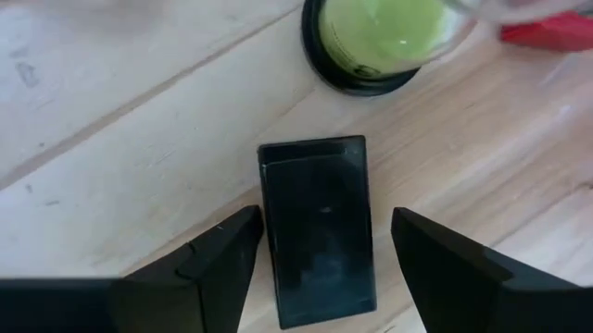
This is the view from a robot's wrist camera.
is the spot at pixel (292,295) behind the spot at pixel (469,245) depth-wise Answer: yes
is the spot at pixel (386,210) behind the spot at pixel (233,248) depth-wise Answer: yes
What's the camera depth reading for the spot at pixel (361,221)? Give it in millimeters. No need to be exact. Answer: approx. 97 millimetres
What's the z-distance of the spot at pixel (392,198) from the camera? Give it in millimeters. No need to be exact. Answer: approx. 105 millimetres
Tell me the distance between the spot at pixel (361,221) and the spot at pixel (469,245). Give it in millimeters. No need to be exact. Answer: approx. 31 millimetres
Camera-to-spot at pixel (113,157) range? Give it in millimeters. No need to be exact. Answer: approx. 92 millimetres
